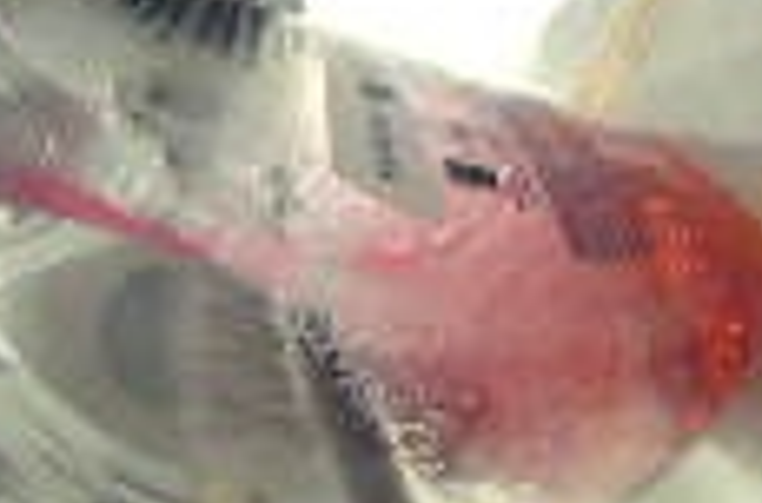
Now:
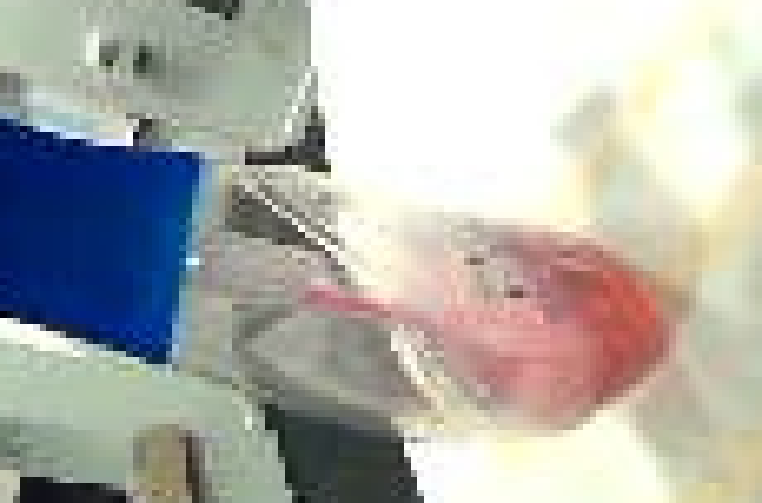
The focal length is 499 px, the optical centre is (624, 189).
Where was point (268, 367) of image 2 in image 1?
moved
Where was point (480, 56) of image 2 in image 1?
out of view
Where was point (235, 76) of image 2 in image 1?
hidden
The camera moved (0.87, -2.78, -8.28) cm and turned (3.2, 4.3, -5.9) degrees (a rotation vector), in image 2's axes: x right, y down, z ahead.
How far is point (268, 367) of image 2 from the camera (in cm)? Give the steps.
Match in image 1: it moved, so can't triangulate
Depth ~ 8.8 cm
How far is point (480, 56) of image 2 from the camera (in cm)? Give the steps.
Match in image 1: out of view, so can't triangulate
Depth ~ 32.7 cm
